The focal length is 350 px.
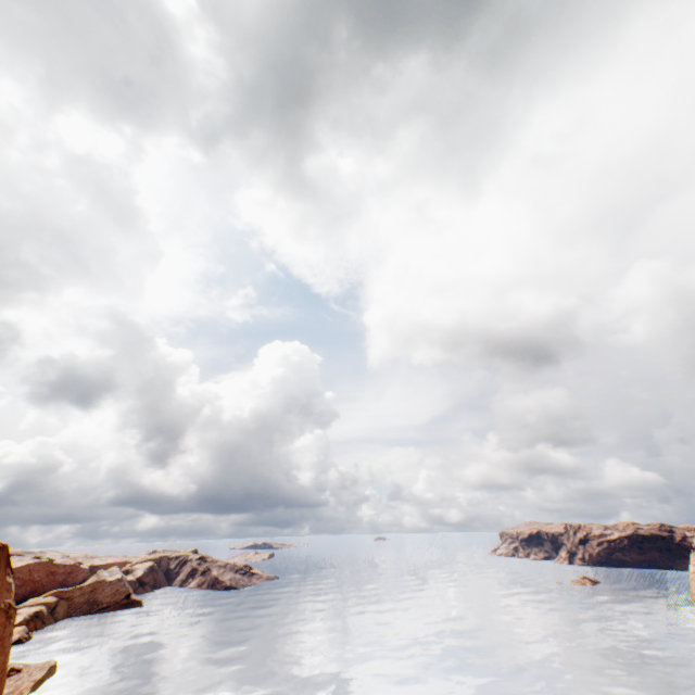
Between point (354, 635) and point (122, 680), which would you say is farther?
point (354, 635)

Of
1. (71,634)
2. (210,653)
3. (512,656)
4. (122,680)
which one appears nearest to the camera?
(122,680)

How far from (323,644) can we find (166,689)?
2571 centimetres

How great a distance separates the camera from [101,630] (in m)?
73.6

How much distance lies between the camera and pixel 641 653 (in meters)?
53.6

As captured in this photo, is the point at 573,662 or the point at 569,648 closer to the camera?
the point at 573,662

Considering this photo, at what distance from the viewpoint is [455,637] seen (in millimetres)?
62719

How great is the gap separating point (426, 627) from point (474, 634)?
9.64m

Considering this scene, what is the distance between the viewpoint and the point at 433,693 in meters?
43.4

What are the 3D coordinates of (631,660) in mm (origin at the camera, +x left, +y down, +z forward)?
(-41728, 46036, 51062)

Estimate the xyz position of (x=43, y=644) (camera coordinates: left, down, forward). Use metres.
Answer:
(57.43, 56.20, 65.75)

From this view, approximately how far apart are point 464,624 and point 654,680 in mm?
32288

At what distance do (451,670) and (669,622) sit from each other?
169ft

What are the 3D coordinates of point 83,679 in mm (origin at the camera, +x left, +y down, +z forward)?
(38332, 48092, 50375)

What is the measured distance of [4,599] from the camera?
37188mm

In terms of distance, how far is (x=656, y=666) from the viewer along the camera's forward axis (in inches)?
1929

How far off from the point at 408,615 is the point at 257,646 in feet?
114

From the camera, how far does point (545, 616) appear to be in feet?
243

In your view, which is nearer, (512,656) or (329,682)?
(329,682)

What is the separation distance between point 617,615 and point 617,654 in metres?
26.7

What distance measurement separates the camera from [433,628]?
6844 centimetres

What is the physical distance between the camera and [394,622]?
238 feet

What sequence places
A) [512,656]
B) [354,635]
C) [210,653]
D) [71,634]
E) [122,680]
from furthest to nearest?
1. [71,634]
2. [354,635]
3. [210,653]
4. [512,656]
5. [122,680]
